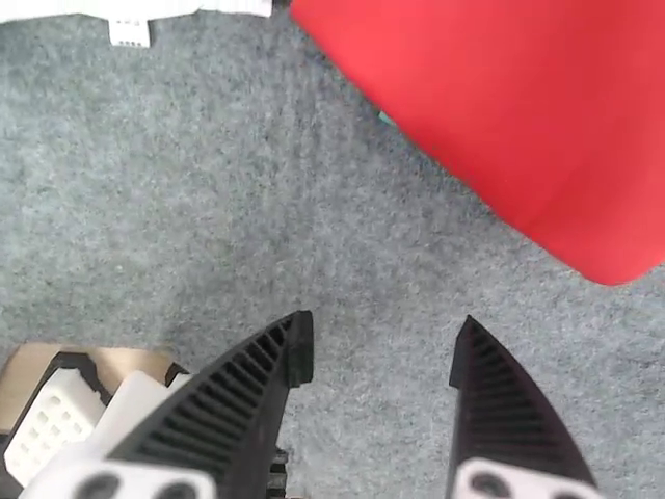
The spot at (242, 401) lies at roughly 9.5 centimeters from the camera.
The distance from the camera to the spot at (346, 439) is 24.6 centimeters.
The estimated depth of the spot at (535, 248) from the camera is 21.8 centimeters.
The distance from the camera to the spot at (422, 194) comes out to 20.5 centimeters.
